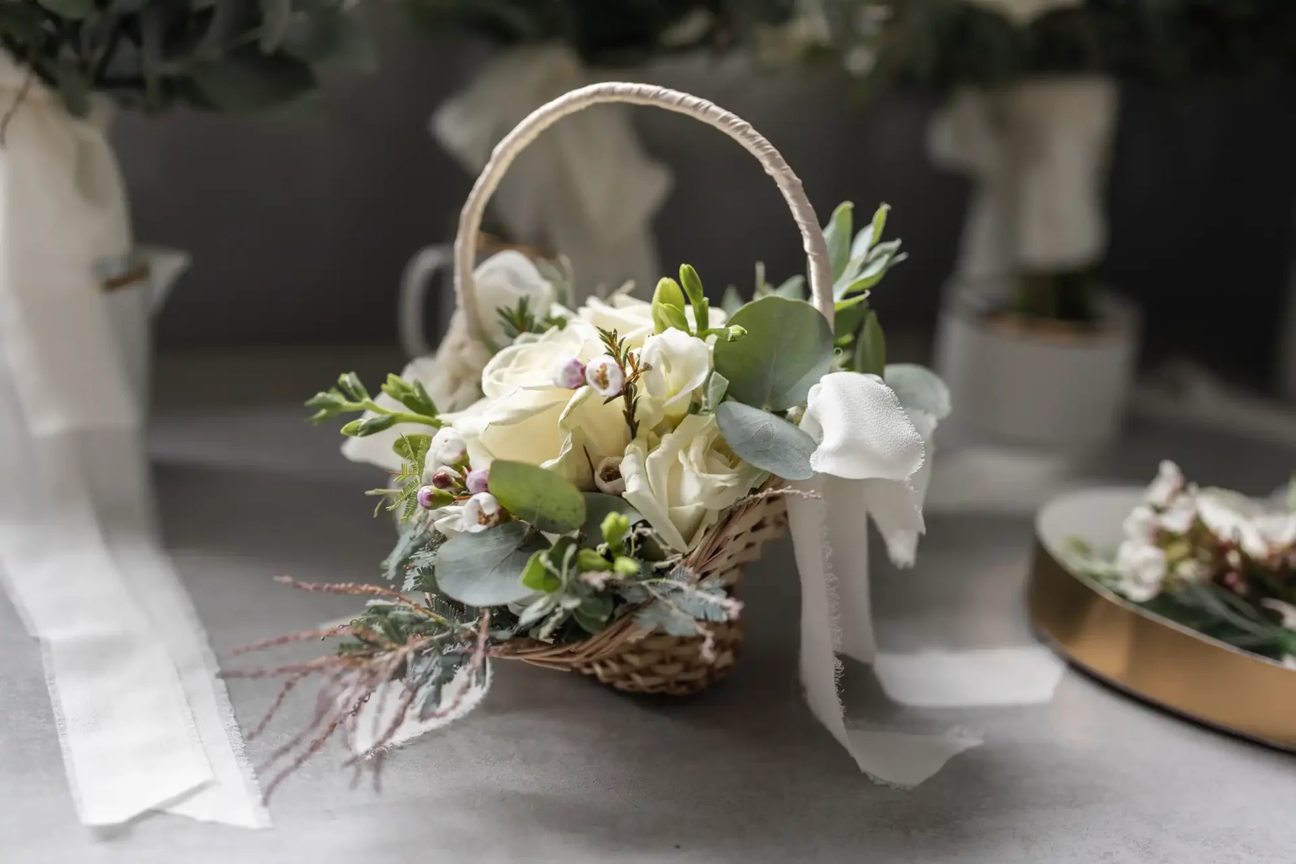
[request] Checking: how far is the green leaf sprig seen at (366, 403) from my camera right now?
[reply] 27.1 inches from the camera.
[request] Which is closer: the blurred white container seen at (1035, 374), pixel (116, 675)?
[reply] Pretty sure it's pixel (116, 675).
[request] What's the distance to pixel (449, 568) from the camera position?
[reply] Close to 25.1 inches.
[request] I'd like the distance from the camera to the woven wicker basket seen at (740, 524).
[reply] Approximately 26.2 inches.
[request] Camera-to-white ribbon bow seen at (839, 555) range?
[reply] It's roughly 28.4 inches from the lens.
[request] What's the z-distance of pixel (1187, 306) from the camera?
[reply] Around 51.3 inches.
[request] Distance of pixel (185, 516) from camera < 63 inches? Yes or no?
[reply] yes
